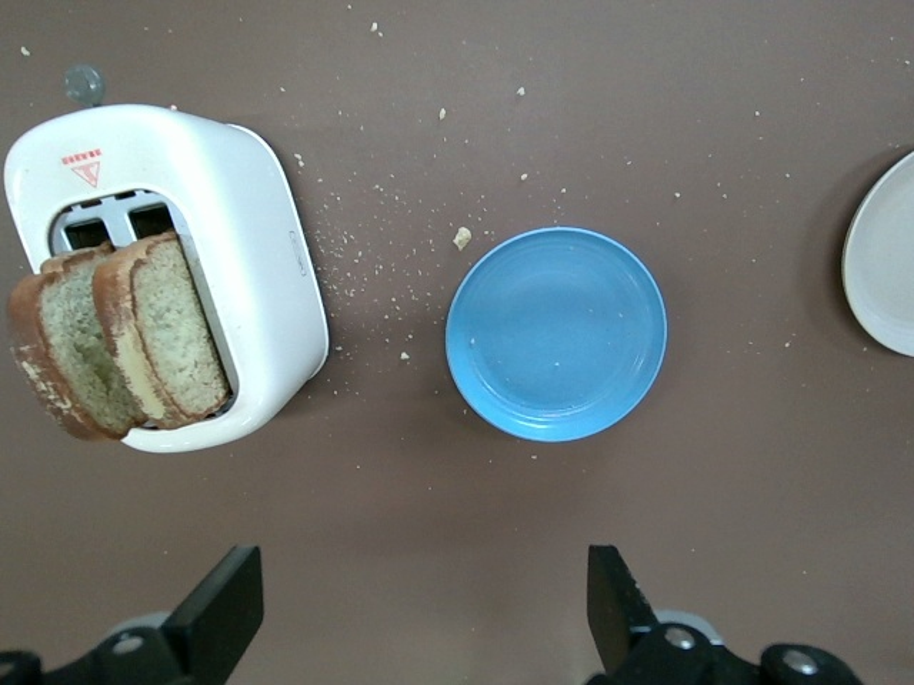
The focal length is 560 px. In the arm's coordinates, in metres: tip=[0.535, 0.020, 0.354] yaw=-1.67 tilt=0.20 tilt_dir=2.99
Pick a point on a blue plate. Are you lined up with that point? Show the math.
Blue plate: pixel (557, 320)
Spot straight below the gripper: (453, 310)
Offset right in the picture ≈ 0.095 m
Offset up in the picture ≈ -0.016 m
Picture right, in the arm's axes = (cos(yaw), sin(yaw)) = (cos(-1.67), sin(-1.67)) = (-0.099, -0.995)
Picture up, in the arm's axes = (-sin(yaw), cos(yaw)) = (0.995, -0.099)
Move = offset right × picture right + offset up × picture up = 0.095 × (-0.099, -0.995) + (-0.016) × (0.995, -0.099) = (-0.025, -0.093) m
New position = tip + move = (0.535, 0.020) + (-0.025, -0.093) = (0.510, -0.073) m
Distance to move = √((-0.025)² + (-0.093)²) = 0.096 m
Lined up (within 0.02 m)? 0.096 ≥ 0.02, so no
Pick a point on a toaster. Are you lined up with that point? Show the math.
Toaster: pixel (122, 174)
Spot straight below the gripper: (453, 310)
Offset right in the picture ≈ -0.189 m
Offset up in the picture ≈ 0.116 m
Picture right, in the arm's axes = (cos(yaw), sin(yaw)) = (cos(-1.67), sin(-1.67)) = (-0.099, -0.995)
Picture up, in the arm's axes = (-sin(yaw), cos(yaw)) = (0.995, -0.099)
Move = offset right × picture right + offset up × picture up = -0.189 × (-0.099, -0.995) + 0.116 × (0.995, -0.099) = (0.134, 0.177) m
New position = tip + move = (0.535, 0.020) + (0.134, 0.177) = (0.669, 0.197) m
Distance to move = √(0.134² + 0.177²) = 0.222 m
Lined up (within 0.02 m)? 0.222 ≥ 0.02, so no
